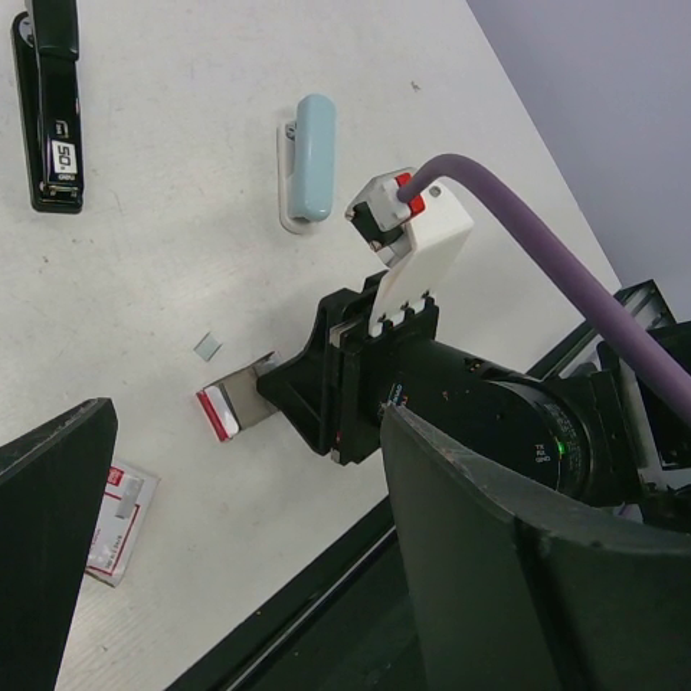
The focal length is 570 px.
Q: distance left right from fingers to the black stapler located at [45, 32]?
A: 0.133 m to the left
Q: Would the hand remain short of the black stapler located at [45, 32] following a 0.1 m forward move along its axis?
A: yes
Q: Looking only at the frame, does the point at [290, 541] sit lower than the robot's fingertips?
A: yes
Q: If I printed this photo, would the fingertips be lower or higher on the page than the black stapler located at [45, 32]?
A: lower
